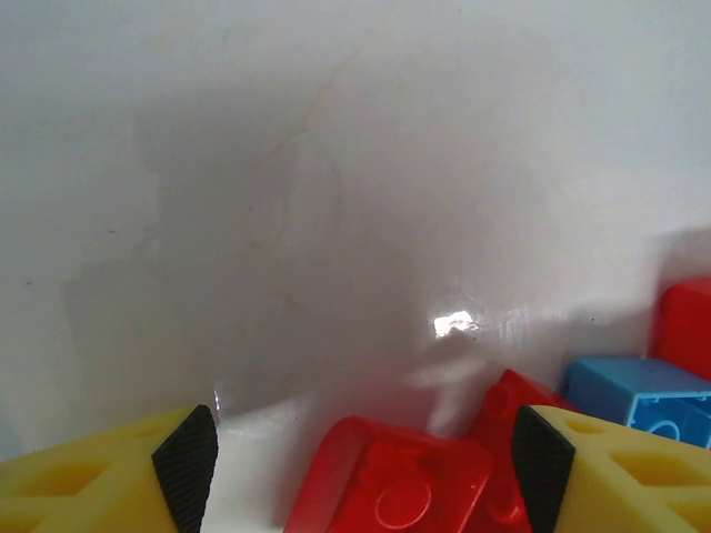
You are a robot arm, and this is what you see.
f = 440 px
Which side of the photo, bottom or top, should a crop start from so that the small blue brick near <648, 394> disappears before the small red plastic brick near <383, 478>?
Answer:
top
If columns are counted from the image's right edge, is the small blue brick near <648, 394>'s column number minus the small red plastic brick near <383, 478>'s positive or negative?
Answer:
negative
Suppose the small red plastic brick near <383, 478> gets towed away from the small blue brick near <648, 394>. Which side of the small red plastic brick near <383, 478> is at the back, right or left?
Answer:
right
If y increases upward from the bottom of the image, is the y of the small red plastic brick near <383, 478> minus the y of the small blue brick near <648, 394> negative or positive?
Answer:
negative
